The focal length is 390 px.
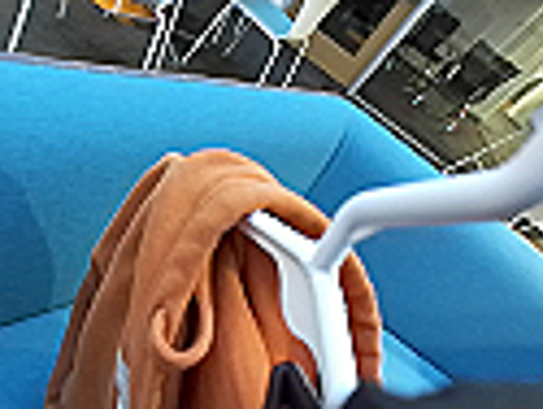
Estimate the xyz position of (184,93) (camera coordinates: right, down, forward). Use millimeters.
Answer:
(-107, -136, 471)

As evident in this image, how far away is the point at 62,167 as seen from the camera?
371 millimetres

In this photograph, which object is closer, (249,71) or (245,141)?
(245,141)

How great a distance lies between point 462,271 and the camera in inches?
32.03

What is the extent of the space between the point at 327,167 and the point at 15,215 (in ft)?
1.87

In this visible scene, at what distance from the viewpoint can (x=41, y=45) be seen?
1538 mm

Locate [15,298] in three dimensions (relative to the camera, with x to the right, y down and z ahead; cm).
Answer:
(-31.0, 11.3, 43.8)

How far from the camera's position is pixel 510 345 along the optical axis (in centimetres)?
85.9

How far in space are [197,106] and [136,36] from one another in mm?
1820

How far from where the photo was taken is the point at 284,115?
0.62 metres

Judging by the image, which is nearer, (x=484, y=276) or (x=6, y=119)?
(x=6, y=119)

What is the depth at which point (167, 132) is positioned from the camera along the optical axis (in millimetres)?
452

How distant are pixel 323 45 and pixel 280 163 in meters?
2.91

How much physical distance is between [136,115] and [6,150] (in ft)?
0.45

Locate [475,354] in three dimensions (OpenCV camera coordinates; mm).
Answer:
(440, 327, 886)

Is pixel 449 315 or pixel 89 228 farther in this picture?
pixel 449 315

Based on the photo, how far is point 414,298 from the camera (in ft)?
2.82

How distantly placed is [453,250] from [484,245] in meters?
0.05

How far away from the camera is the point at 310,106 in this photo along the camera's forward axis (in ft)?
2.25

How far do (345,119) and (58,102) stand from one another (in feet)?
1.79

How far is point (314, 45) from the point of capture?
330.2cm

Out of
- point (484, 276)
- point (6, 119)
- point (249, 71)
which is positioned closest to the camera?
point (6, 119)

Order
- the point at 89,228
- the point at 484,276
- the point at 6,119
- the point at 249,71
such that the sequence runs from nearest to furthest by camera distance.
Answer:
1. the point at 6,119
2. the point at 89,228
3. the point at 484,276
4. the point at 249,71
